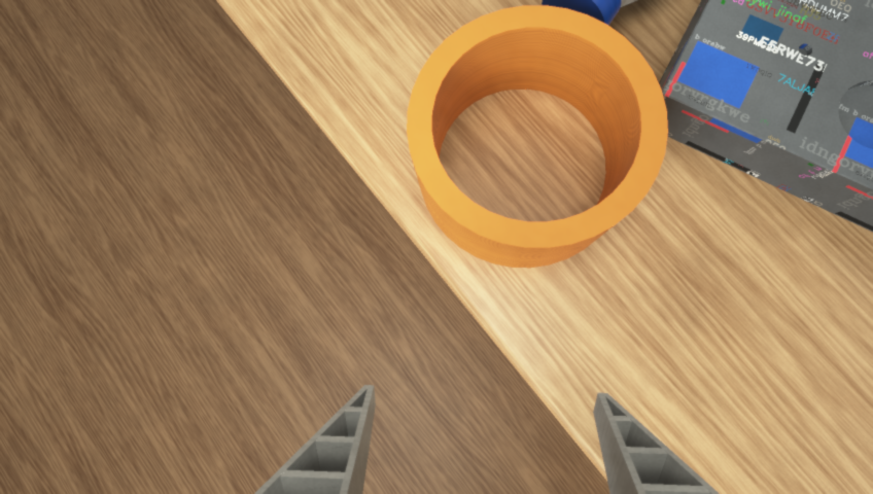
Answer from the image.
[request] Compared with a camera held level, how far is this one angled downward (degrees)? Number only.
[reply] 79
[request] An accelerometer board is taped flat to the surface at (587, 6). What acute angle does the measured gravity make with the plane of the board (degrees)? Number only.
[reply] 0
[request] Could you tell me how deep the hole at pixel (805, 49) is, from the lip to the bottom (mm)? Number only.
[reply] 3
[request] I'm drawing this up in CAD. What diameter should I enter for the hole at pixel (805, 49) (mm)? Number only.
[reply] 5
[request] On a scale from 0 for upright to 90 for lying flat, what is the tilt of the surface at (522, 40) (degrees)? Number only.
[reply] 0
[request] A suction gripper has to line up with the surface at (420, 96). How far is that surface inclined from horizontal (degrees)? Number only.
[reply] 0
